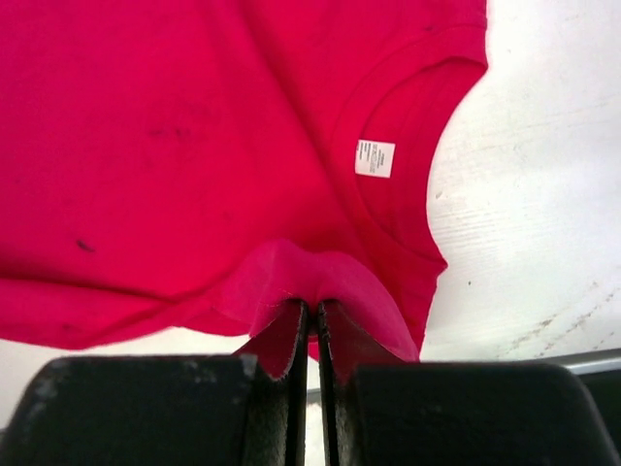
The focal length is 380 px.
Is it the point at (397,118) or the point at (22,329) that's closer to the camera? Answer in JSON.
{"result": "point at (397,118)"}
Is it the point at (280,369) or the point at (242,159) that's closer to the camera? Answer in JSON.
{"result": "point at (280,369)"}
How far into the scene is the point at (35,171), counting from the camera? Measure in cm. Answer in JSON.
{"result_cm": 31.3}
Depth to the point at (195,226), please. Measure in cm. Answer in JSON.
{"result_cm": 30.9}
